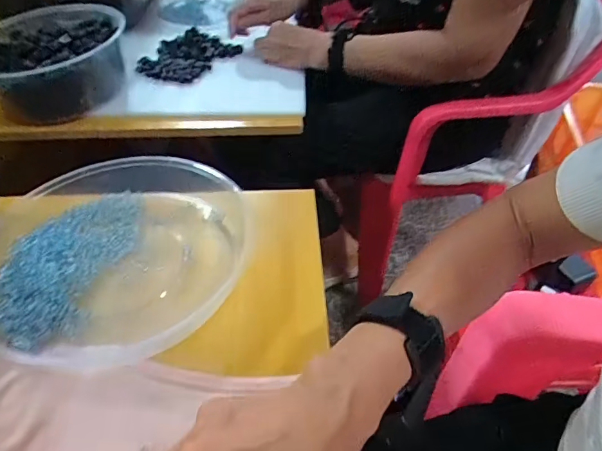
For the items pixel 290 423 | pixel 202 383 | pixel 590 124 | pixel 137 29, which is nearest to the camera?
pixel 290 423

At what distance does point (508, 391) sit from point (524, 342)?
0.295ft

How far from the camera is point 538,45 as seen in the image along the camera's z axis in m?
0.661

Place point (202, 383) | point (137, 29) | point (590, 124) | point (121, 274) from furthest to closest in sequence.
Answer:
point (590, 124)
point (137, 29)
point (121, 274)
point (202, 383)

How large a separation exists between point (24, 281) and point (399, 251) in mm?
879

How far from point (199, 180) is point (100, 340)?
0.596 feet

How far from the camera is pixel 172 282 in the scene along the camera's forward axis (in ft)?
1.231

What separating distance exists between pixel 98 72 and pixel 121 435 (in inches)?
20.42

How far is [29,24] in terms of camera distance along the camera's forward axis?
674 millimetres

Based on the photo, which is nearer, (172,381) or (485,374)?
(172,381)

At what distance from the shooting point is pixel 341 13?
1.012 m

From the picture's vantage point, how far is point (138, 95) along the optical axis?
71.1 cm

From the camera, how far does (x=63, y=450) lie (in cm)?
28.0

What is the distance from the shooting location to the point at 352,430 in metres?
0.234

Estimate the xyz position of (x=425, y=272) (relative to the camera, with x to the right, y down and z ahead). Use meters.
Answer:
(0.090, 0.034, 0.320)

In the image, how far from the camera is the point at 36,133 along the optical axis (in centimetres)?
62.2

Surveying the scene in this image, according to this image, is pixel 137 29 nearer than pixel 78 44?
No

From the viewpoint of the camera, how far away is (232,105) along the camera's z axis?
28.71 inches

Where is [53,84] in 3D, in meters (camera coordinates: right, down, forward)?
(-0.329, -0.187, 0.567)

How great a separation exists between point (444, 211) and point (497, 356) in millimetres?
820

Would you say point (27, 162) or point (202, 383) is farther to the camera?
point (27, 162)

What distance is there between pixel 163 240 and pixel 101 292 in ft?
0.242

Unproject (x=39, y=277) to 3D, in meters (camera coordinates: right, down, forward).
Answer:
(-0.221, 0.044, 0.360)
